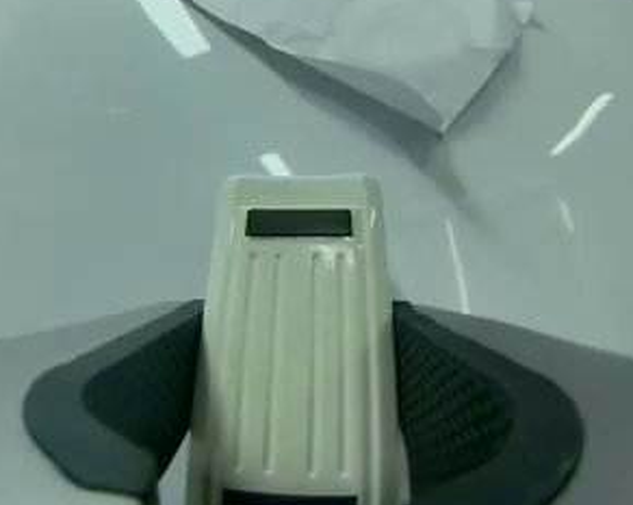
Input: Is it the spot at 181,144 or the cream eraser located at 300,324 that's farther from the camera?
Output: My answer is the spot at 181,144.
Input: Estimate the camera's range to the spot at 441,369. I need it in centimeters. No need to be exact.
Output: 8 cm from the camera.
Input: In three-dimensional space, how far apart are the cream eraser located at 300,324 and the spot at 181,144? I need it in centimeters. No need to be exact.
Output: approx 10 cm
Input: Does the spot at 259,425 appear closer to the camera than the spot at 423,70 in this picture? Return a boolean.
Output: true
Input: The spot at 224,371 — depth? I need it in centimeters. No need to be exact.
Output: Estimated at 9 cm.
